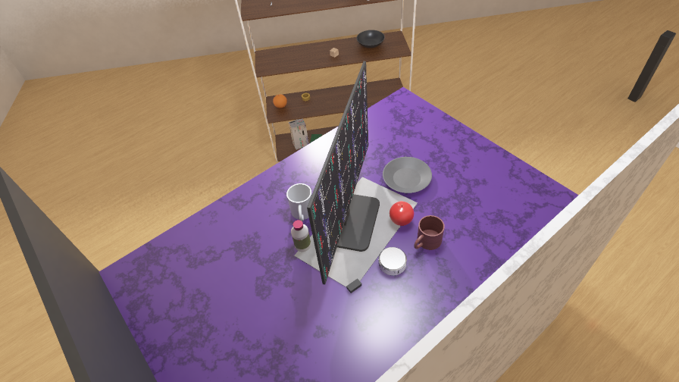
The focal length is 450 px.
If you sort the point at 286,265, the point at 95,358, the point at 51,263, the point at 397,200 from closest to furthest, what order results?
the point at 95,358, the point at 51,263, the point at 286,265, the point at 397,200

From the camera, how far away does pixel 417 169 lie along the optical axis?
5.309ft

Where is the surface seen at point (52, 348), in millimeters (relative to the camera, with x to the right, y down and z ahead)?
(-1318, 723, 2060)

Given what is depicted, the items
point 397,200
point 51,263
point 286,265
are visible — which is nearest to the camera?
point 51,263

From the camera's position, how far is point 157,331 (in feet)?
4.246

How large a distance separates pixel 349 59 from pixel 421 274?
4.404ft

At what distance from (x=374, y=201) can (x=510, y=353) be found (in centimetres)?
69.3

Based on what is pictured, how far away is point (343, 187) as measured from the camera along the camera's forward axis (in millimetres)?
1302

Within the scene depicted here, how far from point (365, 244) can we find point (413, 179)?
0.327 metres

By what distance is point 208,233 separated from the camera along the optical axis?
1507 millimetres

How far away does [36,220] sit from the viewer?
108.0cm

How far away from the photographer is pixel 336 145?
1.136 meters

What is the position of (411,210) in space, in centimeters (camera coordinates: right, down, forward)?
(22.8, 6.2, 142.9)

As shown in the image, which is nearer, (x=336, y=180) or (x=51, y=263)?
(x=51, y=263)

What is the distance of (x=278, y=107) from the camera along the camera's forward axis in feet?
8.341

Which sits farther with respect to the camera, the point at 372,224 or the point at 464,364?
the point at 372,224

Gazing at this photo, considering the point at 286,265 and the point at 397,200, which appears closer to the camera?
the point at 286,265

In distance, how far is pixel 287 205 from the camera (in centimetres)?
156.3

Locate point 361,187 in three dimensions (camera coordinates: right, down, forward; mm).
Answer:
(76, -12, 1587)

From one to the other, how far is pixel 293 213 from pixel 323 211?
1.355 ft

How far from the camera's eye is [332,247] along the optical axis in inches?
50.21

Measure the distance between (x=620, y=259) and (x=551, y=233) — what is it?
1720 millimetres

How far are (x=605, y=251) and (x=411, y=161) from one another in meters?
1.233
